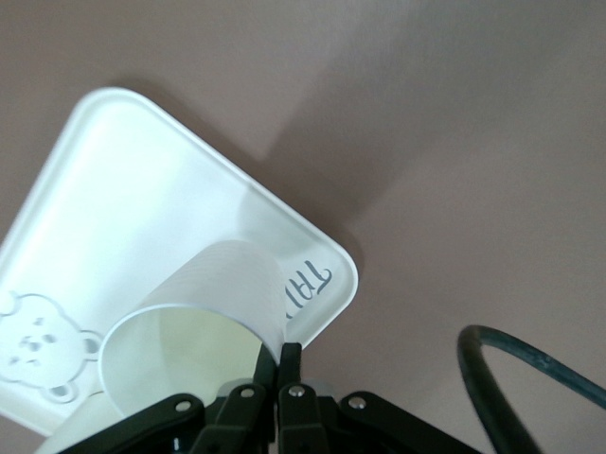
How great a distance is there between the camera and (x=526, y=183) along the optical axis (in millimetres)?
249

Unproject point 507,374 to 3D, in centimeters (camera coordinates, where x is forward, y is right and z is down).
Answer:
(30.7, 17.0, 12.3)

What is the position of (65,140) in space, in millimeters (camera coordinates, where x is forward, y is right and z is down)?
(234, -155, -57)

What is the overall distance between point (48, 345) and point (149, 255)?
12.5 cm

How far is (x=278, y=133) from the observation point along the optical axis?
0.793ft

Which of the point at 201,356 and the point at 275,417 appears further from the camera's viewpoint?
the point at 201,356

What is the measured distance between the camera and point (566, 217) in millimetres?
256

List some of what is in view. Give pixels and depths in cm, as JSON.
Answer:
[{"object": "tray", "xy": [122, 189], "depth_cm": 25.1}]

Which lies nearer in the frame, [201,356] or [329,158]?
[201,356]

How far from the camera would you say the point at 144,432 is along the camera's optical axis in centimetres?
9.7

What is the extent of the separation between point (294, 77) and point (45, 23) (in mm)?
155

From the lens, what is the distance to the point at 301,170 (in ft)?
0.820

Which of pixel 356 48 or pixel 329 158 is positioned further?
pixel 329 158

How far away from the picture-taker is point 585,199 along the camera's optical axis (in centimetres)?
25.1

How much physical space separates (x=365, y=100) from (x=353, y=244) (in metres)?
0.100

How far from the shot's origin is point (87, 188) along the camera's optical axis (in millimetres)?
251

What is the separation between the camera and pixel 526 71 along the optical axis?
0.735ft

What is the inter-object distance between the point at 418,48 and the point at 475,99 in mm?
49
